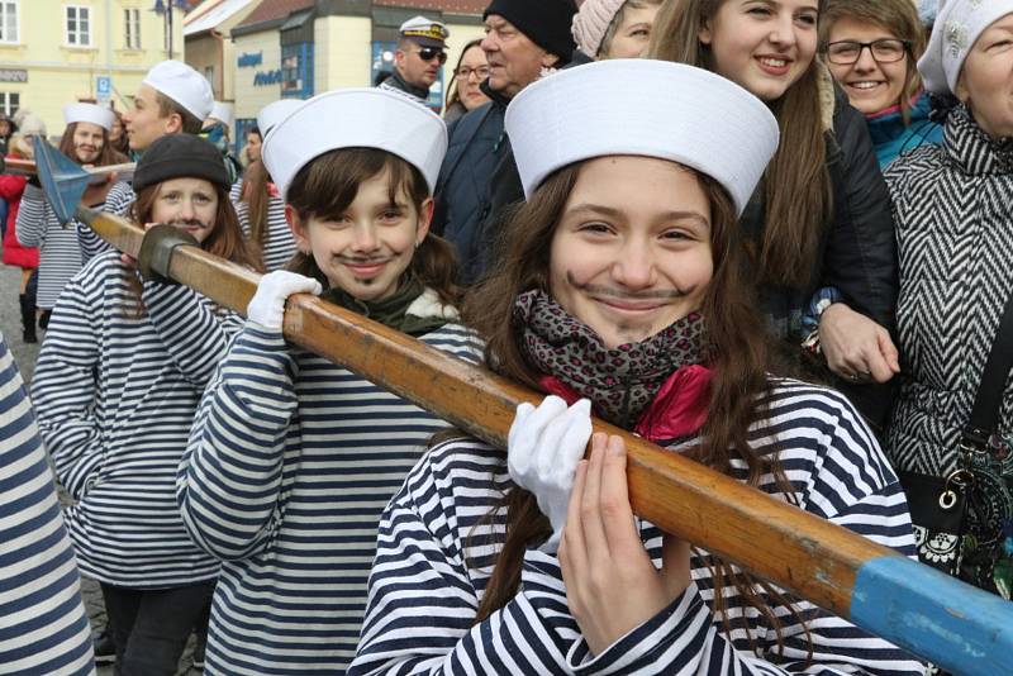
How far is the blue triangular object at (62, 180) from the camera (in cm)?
492.6
